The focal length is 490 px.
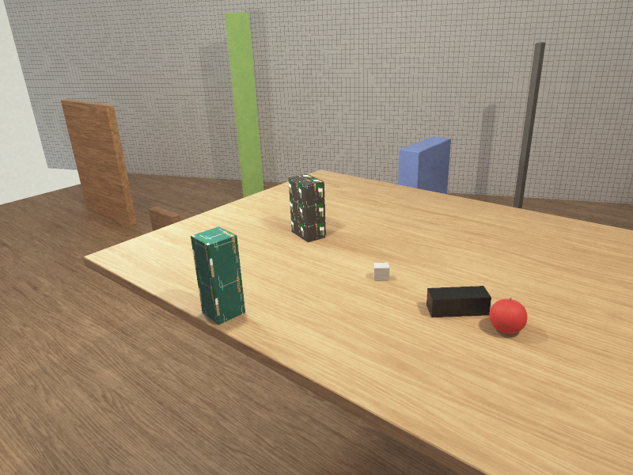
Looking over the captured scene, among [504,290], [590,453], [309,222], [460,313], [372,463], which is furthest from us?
[372,463]

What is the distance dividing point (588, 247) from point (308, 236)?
2.467ft

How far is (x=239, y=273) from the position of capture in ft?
3.34

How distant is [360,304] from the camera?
42.27 inches

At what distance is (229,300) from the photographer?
1.02 metres

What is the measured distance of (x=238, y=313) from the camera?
3.433 ft

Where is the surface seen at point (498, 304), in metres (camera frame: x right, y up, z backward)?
(0.353, -0.130, -0.946)

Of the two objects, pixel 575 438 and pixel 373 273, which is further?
pixel 373 273

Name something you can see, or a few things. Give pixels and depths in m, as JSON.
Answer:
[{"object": "box", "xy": [218, 274], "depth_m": 0.982}, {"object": "block", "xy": [380, 271], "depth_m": 1.157}]

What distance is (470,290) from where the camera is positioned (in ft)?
3.36

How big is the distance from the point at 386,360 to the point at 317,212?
575 mm

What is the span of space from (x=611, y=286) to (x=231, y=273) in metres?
0.85

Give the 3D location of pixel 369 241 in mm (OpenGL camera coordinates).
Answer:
(151, -12, -1376)

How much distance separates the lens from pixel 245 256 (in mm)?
1320

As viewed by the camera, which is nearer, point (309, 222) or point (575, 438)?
point (575, 438)

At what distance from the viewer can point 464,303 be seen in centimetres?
100.3

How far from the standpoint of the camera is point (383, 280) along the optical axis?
116.8 centimetres

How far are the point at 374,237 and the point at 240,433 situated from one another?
3.355 ft
